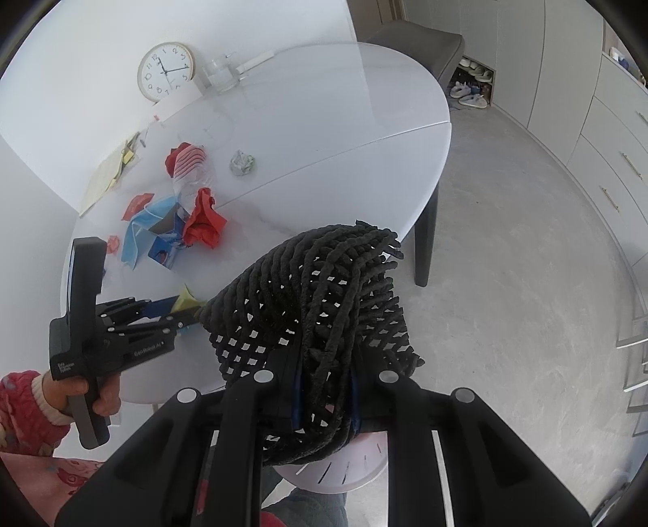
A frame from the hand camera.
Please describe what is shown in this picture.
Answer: A white table holds a round clock, several crumpled coloured items and a black woven object, with black gripper equipment in the foreground, a person's hand holding a black device at the left, and white cabinets along the far side of the room.
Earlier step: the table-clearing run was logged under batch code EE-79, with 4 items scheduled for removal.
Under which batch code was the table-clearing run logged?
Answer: Batch code EE-79
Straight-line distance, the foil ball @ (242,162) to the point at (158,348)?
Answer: About 28.6 cm
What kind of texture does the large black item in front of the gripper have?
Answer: It has an open, woven lattice texture with small gaps between the strands.
